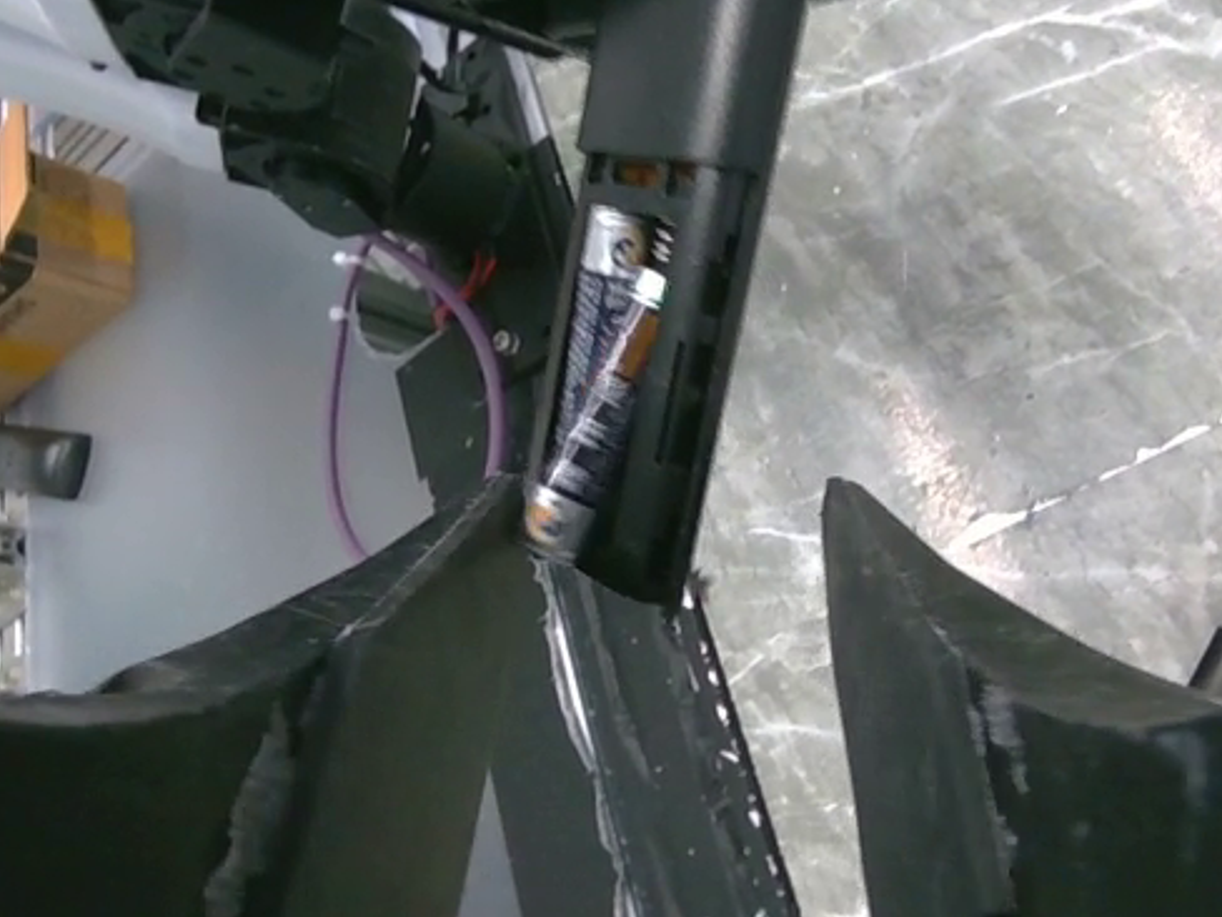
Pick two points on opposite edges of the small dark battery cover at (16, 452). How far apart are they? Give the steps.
Actual size ~ 4.6 cm
Edges: (11, 490), (21, 426)
Size in the image = sqrt((21 - 11)**2 + (490 - 426)**2) = 65 px
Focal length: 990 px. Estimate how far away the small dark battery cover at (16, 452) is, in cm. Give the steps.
Depth = focal length * actual size / size in the image = 990 * 4.6 / 65 = 70.1 cm
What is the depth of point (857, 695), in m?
0.108
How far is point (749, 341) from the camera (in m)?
0.402
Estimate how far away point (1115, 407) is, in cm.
31.9
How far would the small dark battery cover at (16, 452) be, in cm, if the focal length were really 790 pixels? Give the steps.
Depth = focal length * actual size / size in the image = 790 * 4.6 / 65 = 55.9 cm
